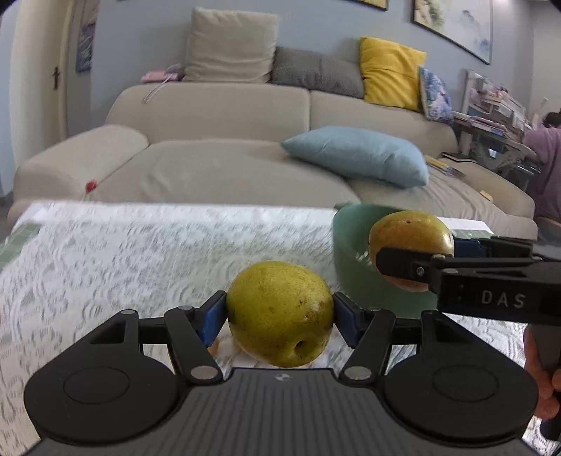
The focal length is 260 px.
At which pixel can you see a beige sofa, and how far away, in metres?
[228, 165], 0.700 metres

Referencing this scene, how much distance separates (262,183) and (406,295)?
1.539 ft

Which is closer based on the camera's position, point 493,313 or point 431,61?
point 493,313

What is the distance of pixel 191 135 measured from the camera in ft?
3.52

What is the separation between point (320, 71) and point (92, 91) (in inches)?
50.70

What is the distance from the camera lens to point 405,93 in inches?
47.04

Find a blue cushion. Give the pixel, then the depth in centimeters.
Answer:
(358, 154), 71.1 centimeters

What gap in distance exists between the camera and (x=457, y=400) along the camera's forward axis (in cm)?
4.2

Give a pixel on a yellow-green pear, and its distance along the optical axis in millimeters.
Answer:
(281, 312), 117 millimeters

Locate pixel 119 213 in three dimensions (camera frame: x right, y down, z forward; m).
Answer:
(-0.314, -0.040, 0.437)

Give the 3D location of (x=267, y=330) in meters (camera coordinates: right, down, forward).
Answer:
(-0.007, 0.044, 0.116)

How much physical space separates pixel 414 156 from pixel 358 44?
0.95 metres

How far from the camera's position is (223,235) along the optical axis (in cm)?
41.5

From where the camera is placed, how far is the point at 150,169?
0.64 metres

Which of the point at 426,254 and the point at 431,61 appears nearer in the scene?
the point at 426,254

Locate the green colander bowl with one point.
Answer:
(351,239)

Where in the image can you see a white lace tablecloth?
(123, 253)

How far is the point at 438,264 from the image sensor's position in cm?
12.0

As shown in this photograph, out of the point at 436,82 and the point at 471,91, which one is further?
the point at 471,91

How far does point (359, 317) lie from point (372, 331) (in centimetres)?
2.1

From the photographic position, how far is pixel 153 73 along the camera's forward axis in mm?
1030

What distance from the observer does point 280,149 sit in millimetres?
877
